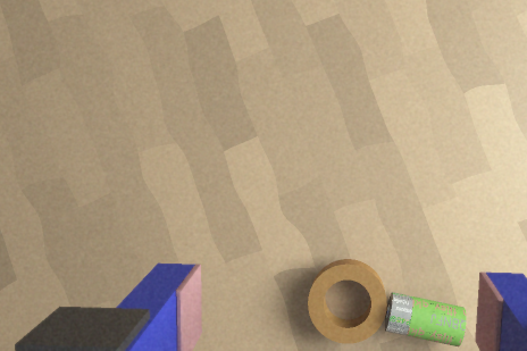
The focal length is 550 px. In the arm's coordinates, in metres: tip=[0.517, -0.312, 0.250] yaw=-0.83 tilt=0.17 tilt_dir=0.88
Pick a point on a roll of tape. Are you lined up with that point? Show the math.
Roll of tape: at (348, 326)
Going straight down, the gripper lands at: (348, 220)
Gap right in the image ≈ 0.002 m
Gap up in the image ≈ -0.069 m
Image right, in the arm's axes = (cos(yaw), sin(yaw)) = (cos(-0.83), sin(-0.83)) = (0.675, -0.738)
Image up, in the arm's axes = (-sin(yaw), cos(yaw)) = (0.738, 0.675)
Move = gap right · image right + gap up · image up = 0.002 · (0.675, -0.738) + (-0.069) · (0.738, 0.675) = (-0.050, -0.048) m
New position = tip + move = (0.517, -0.312) + (-0.050, -0.048) = (0.467, -0.360) m
Distance to move = √((-0.050)² + (-0.048)²) = 0.069 m
Lined up (within 0.02 m)? 0.069 ≥ 0.02, so no
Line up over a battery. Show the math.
Battery: at (425, 319)
Going straight down, the gripper lands at: (348, 220)
Gap right in the image ≈ 0.052 m
Gap up in the image ≈ -0.060 m
Image right, in the arm's axes = (cos(yaw), sin(yaw)) = (cos(-0.83), sin(-0.83)) = (0.675, -0.738)
Image up, in the arm's axes = (-sin(yaw), cos(yaw)) = (0.738, 0.675)
Move = gap right · image right + gap up · image up = 0.052 · (0.675, -0.738) + (-0.060) · (0.738, 0.675) = (-0.009, -0.079) m
New position = tip + move = (0.517, -0.312) + (-0.009, -0.079) = (0.508, -0.391) m
Distance to move = √((-0.009)² + (-0.079)²) = 0.080 m
Lined up before moving (within 0.02 m)? 0.080 ≥ 0.02, so no
